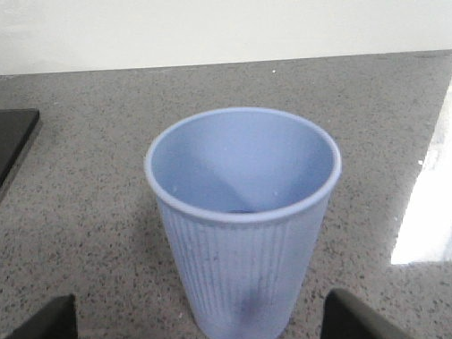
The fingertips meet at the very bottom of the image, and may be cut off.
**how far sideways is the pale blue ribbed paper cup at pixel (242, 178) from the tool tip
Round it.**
Best guess: 2 cm right.

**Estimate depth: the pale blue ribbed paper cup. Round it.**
24 cm.

